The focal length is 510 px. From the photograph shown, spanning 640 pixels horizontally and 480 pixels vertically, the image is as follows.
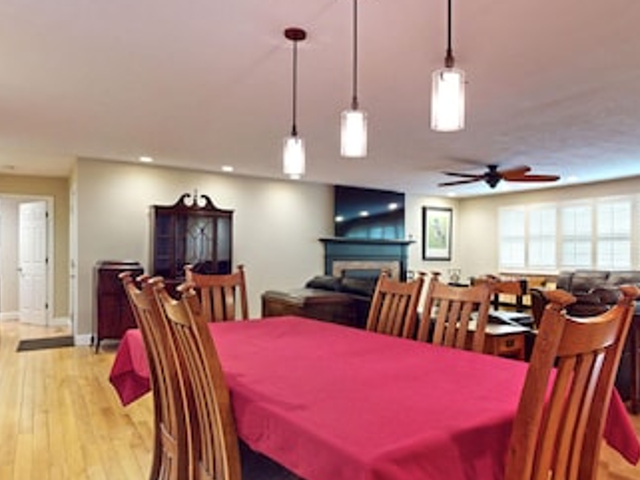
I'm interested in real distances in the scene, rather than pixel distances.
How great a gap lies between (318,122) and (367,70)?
128 centimetres

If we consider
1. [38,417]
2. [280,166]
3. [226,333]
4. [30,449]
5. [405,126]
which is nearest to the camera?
[226,333]

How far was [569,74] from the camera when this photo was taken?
311cm

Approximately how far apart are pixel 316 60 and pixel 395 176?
4.48 meters

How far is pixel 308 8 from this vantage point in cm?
240

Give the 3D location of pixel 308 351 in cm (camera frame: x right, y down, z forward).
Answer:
(-4, 46, 212)

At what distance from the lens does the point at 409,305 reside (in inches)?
106

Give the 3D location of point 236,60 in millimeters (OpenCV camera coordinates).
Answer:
(-471, -1048, 3094)

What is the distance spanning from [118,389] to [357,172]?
506cm

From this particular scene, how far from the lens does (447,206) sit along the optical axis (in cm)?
988

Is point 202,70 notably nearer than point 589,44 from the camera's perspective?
No

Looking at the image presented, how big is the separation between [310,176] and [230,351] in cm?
559

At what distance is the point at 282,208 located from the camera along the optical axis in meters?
7.95

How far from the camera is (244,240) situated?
24.9ft

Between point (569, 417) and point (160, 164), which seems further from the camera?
point (160, 164)

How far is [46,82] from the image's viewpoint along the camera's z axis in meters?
3.63

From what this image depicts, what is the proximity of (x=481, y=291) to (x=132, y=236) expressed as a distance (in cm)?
550

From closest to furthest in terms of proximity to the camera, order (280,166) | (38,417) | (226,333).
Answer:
(226,333)
(38,417)
(280,166)

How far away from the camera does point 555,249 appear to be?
8.16 m

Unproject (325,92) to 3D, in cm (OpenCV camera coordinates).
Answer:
(6, -102, 361)

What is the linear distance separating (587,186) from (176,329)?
758 cm

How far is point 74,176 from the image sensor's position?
669cm

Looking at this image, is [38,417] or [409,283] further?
[38,417]
